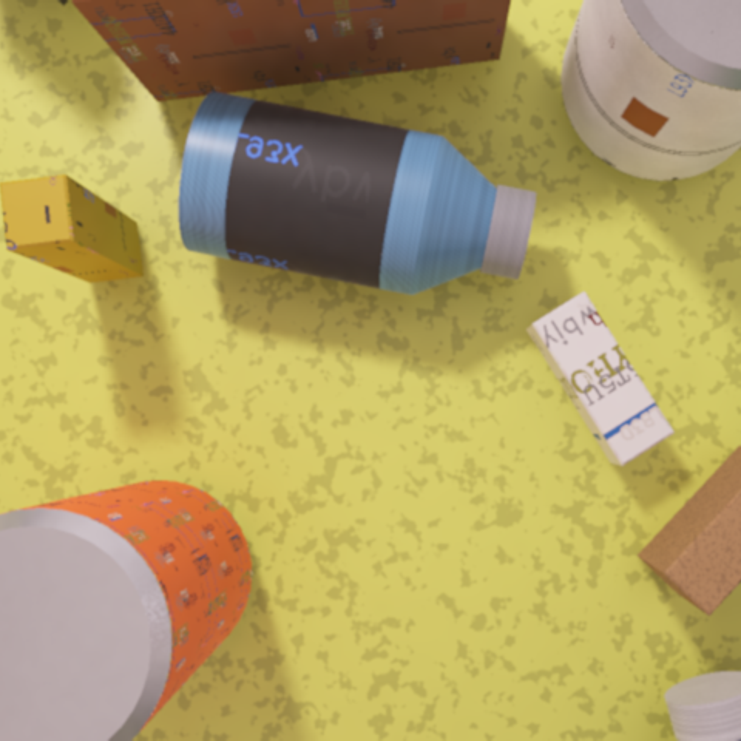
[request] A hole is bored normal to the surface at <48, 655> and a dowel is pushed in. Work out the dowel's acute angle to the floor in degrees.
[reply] 90
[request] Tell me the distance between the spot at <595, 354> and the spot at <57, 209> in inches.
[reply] 7.0
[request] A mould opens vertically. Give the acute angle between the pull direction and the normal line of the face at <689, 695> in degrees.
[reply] 90
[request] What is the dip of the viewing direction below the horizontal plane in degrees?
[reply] 86
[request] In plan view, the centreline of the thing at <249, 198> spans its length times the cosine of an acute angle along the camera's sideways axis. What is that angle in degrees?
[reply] 11
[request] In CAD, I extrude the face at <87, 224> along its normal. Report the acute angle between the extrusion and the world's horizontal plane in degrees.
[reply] 0
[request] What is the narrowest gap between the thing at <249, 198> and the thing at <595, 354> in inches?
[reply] 0.6
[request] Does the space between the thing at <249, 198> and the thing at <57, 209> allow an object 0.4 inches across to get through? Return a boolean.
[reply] True
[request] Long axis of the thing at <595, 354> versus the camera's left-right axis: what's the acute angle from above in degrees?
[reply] 58
